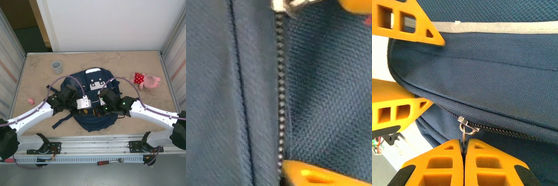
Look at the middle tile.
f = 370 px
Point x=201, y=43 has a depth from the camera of 85 mm.
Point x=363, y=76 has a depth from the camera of 102 mm.
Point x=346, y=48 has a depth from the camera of 102 mm.
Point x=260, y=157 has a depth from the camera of 80 mm.
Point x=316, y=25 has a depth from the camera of 104 mm.
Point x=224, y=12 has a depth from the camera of 83 mm.
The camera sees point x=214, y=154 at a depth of 83 mm.
